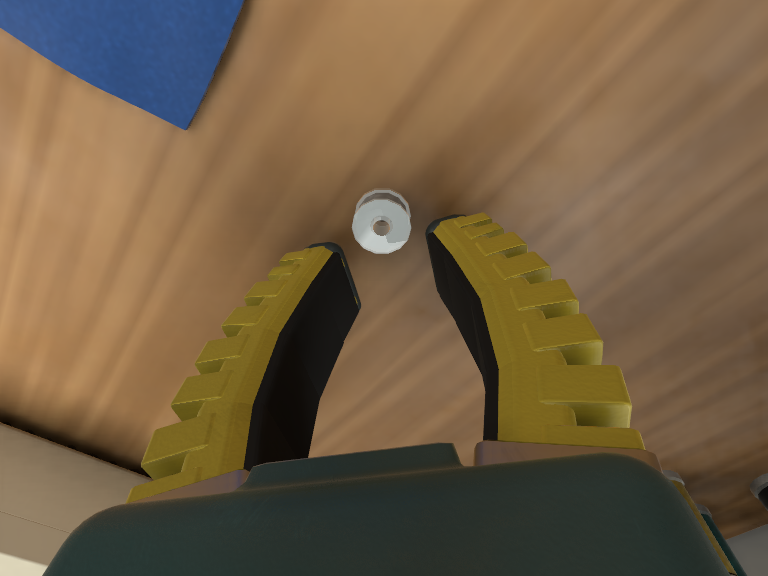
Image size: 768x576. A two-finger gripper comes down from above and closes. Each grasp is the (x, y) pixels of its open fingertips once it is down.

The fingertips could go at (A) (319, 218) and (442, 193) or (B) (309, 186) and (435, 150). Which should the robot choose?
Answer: A

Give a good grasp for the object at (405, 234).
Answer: [[322, 211], [440, 223]]

